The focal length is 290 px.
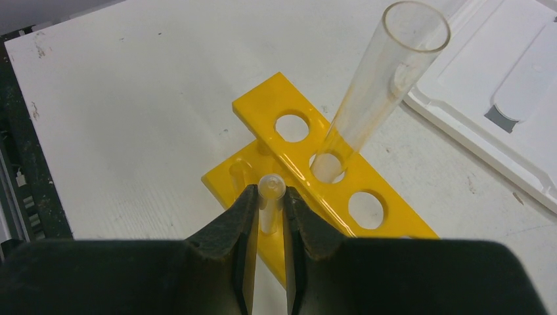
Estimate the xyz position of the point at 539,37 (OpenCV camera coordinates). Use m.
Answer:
(0.305, -0.139, 0.327)

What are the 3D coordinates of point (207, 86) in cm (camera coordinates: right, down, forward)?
(-6.8, -6.9, 28.2)

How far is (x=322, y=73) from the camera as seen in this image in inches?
11.63

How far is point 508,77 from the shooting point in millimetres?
304

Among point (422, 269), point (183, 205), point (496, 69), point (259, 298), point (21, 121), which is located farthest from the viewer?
point (496, 69)

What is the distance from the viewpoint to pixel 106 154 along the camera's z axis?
9.86 inches

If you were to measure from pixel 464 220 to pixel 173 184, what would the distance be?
10.01 inches

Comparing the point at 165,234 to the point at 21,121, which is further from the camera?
the point at 21,121

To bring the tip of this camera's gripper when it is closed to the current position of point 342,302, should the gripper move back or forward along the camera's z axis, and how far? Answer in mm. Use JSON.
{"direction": "back", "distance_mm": 111}

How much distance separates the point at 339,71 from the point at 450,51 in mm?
130

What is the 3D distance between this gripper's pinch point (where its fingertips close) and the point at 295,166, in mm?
21

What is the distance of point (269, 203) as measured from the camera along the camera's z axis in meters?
0.134

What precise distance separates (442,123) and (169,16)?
1.004 ft

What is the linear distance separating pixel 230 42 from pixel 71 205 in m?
0.213

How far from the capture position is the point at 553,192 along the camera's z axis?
0.256m

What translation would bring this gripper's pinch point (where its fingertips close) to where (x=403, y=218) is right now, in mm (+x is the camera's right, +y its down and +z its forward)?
(71, 14, 2)

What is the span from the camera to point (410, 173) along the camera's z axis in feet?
0.852

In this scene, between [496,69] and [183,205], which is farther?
[496,69]

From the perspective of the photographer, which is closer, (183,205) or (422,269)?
(422,269)

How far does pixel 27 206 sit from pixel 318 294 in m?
0.287

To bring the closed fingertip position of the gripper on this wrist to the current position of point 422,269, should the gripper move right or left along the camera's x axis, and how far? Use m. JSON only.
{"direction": "right", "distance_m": 0.019}

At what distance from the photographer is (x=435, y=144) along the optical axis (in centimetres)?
27.2

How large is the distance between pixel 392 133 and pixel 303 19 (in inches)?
6.43

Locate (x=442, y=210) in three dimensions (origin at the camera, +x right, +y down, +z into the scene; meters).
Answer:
(0.146, 0.047, 0.249)

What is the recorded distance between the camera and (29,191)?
24.3cm

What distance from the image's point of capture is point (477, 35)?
1.061ft

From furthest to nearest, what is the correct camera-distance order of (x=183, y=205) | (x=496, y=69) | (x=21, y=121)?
(x=496, y=69) → (x=21, y=121) → (x=183, y=205)
